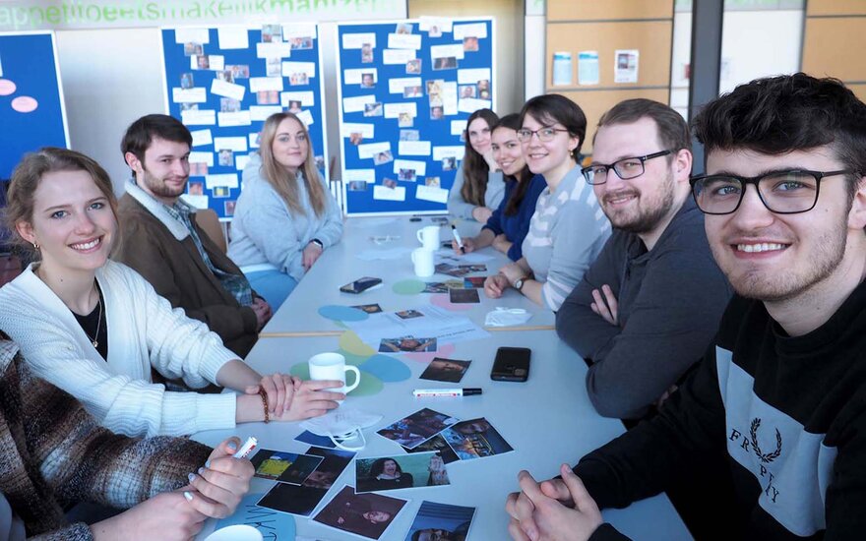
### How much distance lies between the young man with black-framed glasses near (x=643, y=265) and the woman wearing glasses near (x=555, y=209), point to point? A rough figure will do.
around 0.7 metres

